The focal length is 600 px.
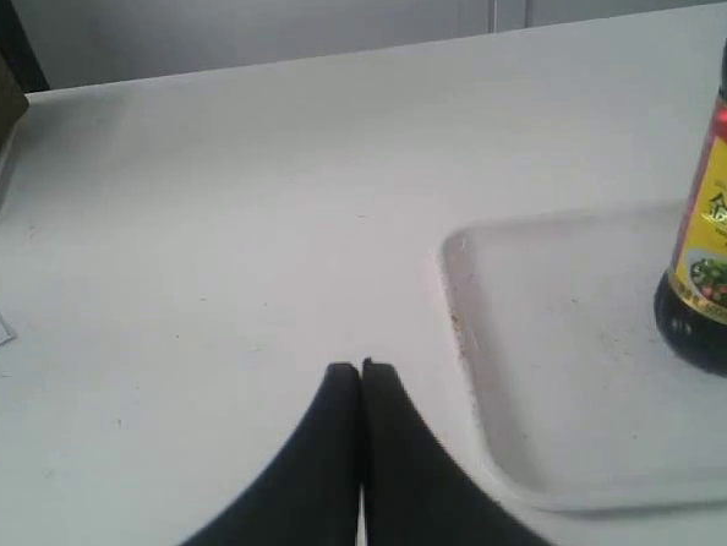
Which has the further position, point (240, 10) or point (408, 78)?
point (240, 10)

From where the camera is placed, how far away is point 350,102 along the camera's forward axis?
0.58 meters

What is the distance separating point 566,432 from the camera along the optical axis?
281 millimetres

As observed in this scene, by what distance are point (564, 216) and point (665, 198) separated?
71 millimetres

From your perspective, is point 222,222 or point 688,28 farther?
point 688,28

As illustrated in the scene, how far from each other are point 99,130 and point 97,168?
8.2cm

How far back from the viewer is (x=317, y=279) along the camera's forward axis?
1.245 ft

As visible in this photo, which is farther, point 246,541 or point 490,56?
point 490,56

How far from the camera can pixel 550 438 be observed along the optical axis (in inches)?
11.00

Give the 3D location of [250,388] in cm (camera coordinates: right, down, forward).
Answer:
(-5.9, 6.0, 31.7)

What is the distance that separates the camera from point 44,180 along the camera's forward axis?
0.52 metres

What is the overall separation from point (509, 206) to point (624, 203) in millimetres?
74

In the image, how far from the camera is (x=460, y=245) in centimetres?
38.7

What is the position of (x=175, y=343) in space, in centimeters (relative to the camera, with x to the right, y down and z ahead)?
(-10.8, 4.0, 34.9)

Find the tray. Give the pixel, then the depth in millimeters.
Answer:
[552, 383], 302 millimeters

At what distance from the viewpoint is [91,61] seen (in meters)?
1.07

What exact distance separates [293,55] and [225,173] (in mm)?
664

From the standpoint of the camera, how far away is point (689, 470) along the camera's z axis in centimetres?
26.2
